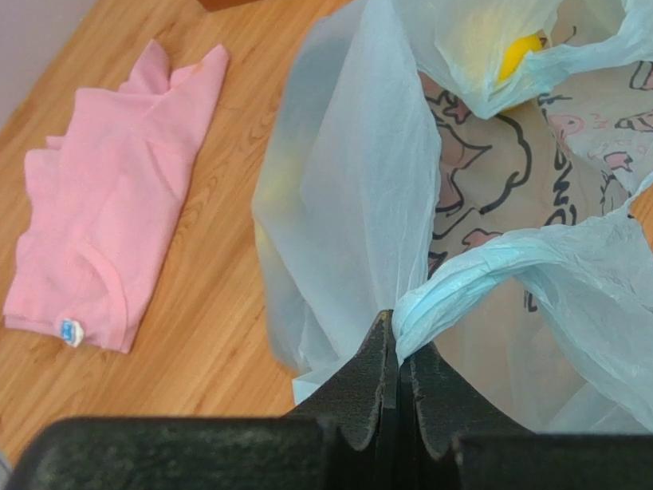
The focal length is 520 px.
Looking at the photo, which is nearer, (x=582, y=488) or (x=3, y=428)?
(x=582, y=488)

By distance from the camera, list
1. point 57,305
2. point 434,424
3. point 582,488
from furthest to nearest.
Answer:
point 57,305 > point 434,424 > point 582,488

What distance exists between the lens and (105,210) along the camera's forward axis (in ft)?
1.84

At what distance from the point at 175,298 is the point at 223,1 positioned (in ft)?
1.08

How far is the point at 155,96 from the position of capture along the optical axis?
0.57 metres

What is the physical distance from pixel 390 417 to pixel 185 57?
0.60 meters

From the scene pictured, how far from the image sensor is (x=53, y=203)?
1.963 feet

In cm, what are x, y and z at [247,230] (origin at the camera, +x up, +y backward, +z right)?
(1.3, -50.7, -7.2)

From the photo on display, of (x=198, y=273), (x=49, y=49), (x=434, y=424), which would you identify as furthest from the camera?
(x=49, y=49)

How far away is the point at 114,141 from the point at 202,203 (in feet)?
0.40

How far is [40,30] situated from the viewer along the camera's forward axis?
67.9 cm

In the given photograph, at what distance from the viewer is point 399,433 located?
0.09 meters

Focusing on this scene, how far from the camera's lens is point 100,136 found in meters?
0.58

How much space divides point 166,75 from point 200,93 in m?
0.06

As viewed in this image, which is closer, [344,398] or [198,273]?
[344,398]

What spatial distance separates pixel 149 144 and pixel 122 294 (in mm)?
151

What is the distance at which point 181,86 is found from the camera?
0.56 m

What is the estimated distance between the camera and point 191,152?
55.5 centimetres

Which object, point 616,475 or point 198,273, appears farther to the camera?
point 198,273

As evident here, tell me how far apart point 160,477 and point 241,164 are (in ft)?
1.68

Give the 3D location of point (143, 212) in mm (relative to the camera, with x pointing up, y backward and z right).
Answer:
(31, -542, -177)

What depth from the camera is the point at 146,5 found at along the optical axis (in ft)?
2.16

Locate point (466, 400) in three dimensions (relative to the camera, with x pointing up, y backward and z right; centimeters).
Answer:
(-2.7, -8.6, 2.4)
